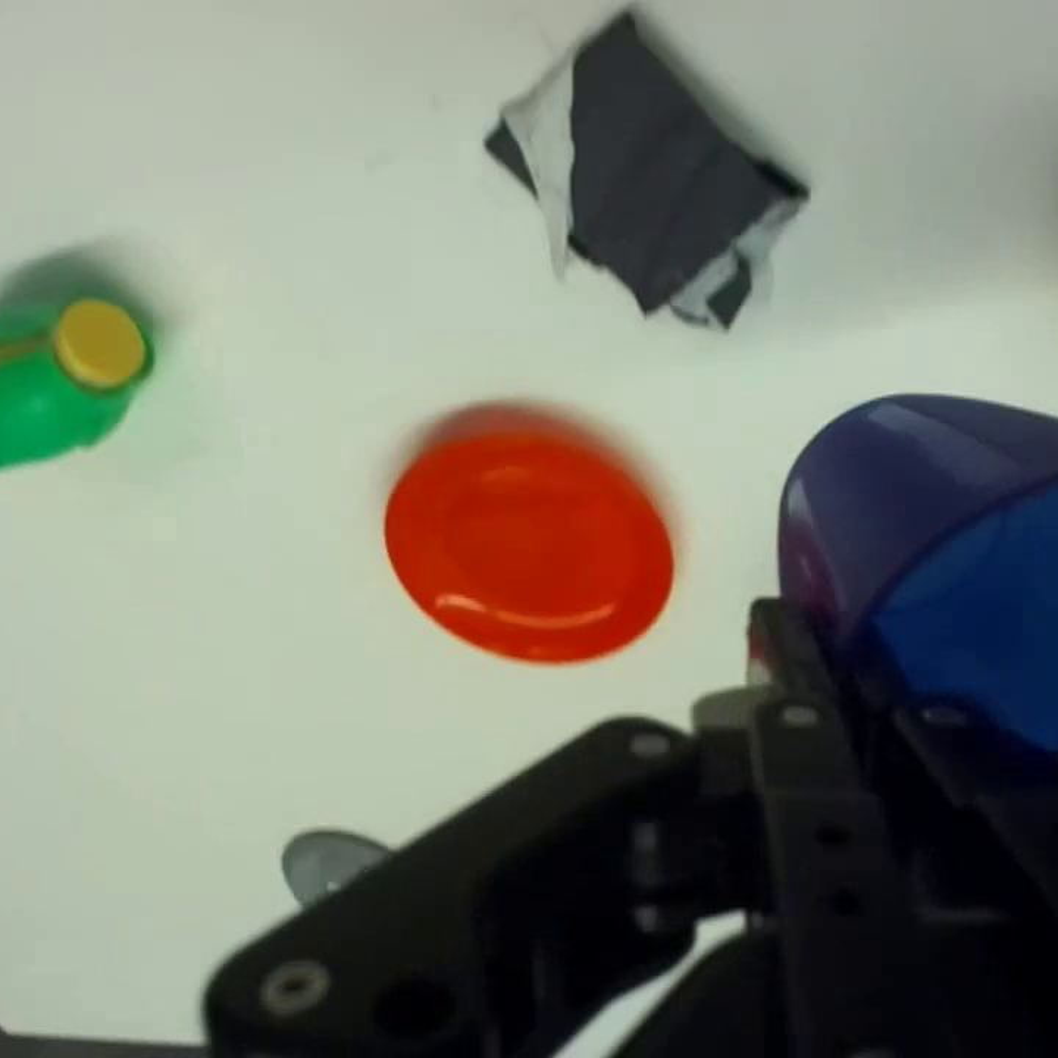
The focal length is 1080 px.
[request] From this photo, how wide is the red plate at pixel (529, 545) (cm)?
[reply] Approximately 9.6 cm.
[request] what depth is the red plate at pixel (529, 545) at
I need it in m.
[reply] About 0.352 m from the camera.
